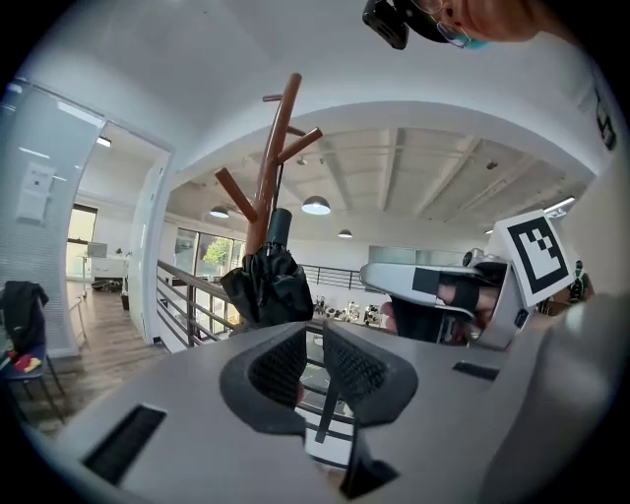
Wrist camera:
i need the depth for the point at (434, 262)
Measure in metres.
4.801m

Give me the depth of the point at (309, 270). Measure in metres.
6.696m

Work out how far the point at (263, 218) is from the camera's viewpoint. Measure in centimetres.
22.1cm

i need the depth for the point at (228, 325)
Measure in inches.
35.1in

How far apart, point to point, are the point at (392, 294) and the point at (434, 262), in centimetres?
656.8cm

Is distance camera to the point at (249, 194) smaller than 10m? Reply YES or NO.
YES

